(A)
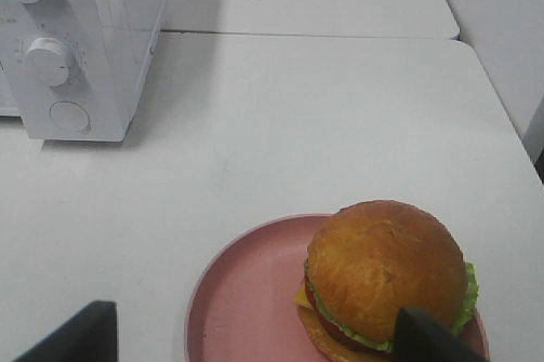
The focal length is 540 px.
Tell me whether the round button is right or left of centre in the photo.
Left.

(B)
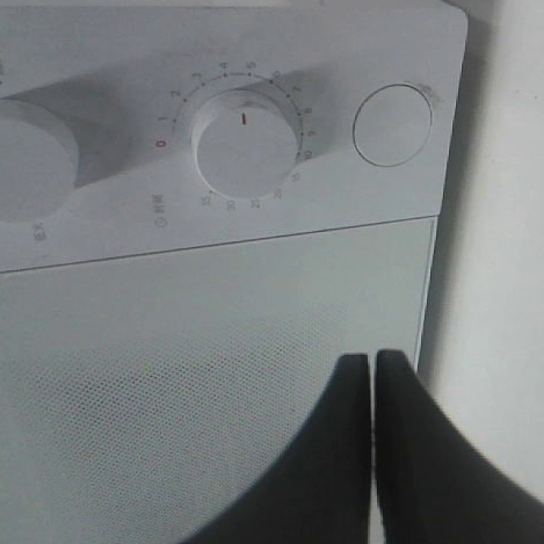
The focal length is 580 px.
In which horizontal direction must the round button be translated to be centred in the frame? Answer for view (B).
Left.

